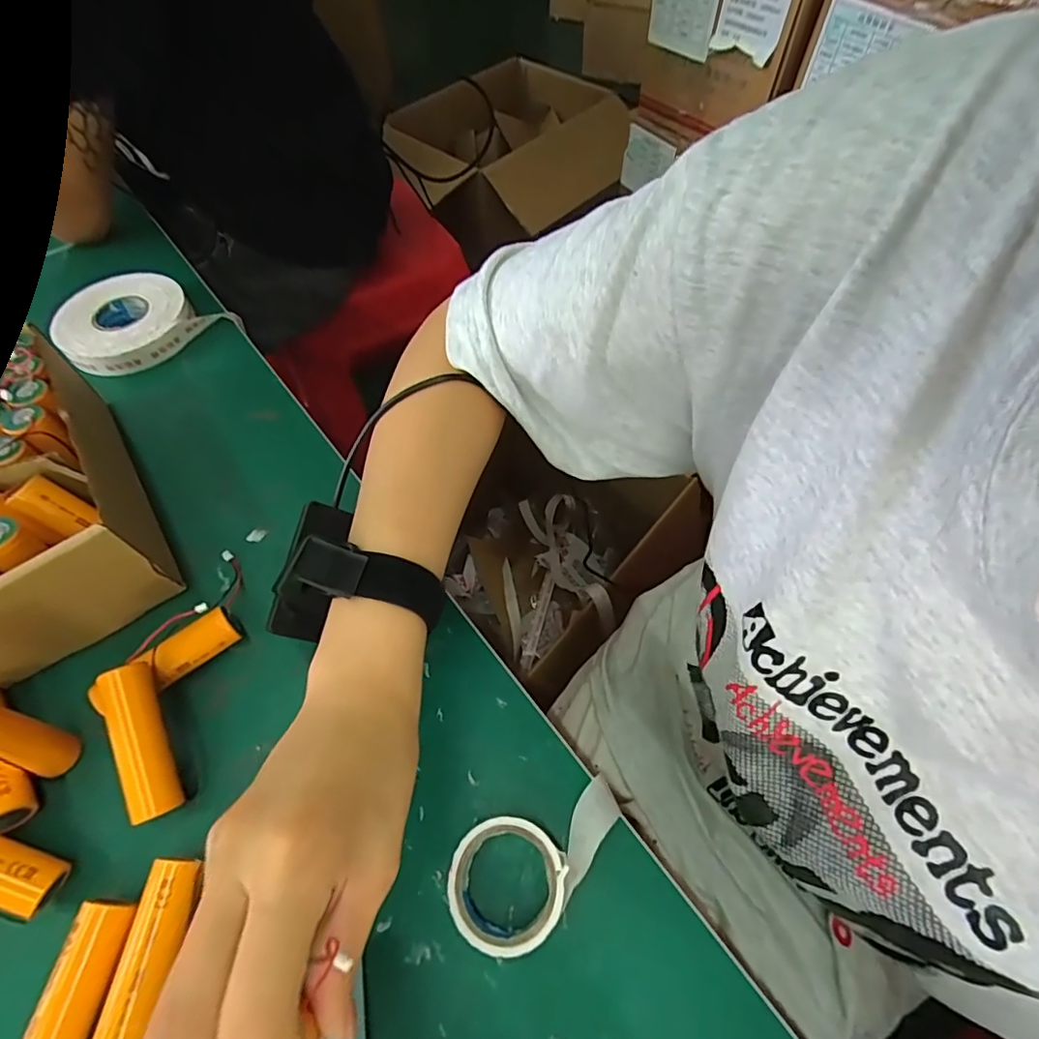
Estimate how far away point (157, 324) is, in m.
0.427
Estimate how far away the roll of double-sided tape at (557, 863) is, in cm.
24.4
